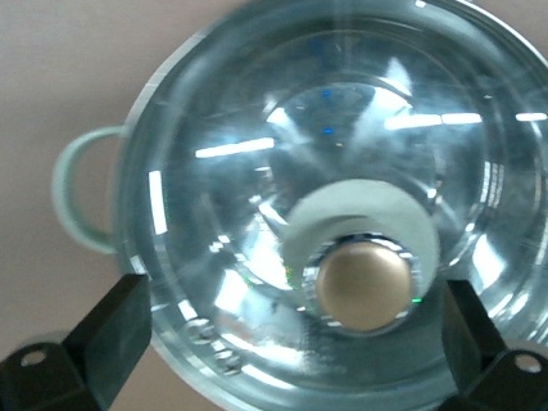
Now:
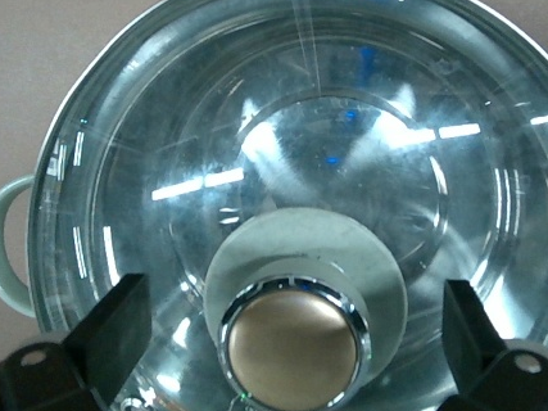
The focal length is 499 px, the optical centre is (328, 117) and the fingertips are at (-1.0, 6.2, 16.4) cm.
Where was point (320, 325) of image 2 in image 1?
[385, 269]
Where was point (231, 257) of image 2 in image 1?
[309, 215]
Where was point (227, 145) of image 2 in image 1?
[263, 117]
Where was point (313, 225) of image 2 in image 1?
[372, 193]
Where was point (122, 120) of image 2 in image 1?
[191, 95]
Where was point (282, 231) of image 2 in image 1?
[350, 197]
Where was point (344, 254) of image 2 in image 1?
[396, 218]
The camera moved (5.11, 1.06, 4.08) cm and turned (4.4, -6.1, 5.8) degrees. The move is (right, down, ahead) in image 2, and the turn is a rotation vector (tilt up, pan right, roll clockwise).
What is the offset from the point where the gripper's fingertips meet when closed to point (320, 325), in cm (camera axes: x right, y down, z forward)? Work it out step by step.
Same point in image 1: (385, 269)
Lens distortion: small
Without the rotation = (385, 269) rotated by (-4.4, 6.1, -5.8) degrees = (460, 306)
Shift in x = 460 - 320 = 140 px
Pixels from centre = 460 - 328 = 132 px
Depth = (focal length * move right - pixels from centre * move ahead) / shift = (499 * 5.11 - 132 * 4.08) / 140 = (2549.89 - 538.56) / 140 = 2011.33 / 140 = 14.4 cm
Right of the camera = (x - centre x) * depth / focal length = (320 - 328) * 14.4 / 499 = -0.2 cm
Down from the camera = (y - centre y) * depth / focal length = (325 - 117) * 14.4 / 499 = 6.0 cm
Offset = (right, down, depth) - fingertips = (-0.2, 6.0, 14.4) - (-1.0, 6.2, 16.4) = (0.8, -0.2, -2.0) cm
If I closed now, would that point be between the fingertips? yes
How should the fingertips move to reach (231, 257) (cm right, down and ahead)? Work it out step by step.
Same point in image 1: (309, 215)
Lens distortion: small
Without the rotation = (309, 215) rotated by (-4.4, 6.1, -5.8) degrees = (374, 255)
Shift in x = 374 - 231 = 143 px
Pixels from centre = 374 - 328 = 46 px
Depth = (focal length * move right - pixels from centre * move ahead) / shift = (499 * 5.11 - 46 * 4.08) / 143 = (2549.89 - 187.68) / 143 = 2362.21 / 143 = 16.5 cm
Right of the camera = (x - centre x) * depth / focal length = (231 - 328) * 16.5 / 499 = -3.2 cm
Down from the camera = (y - centre y) * depth / focal length = (257 - 117) * 16.5 / 499 = 4.6 cm
Offset = (right, down, depth) - fingertips = (-3.2, 4.6, 16.5) - (-1.0, 6.2, 16.4) = (-2.2, -1.6, 0.1) cm
If I closed now, would that point be between the fingertips? maybe
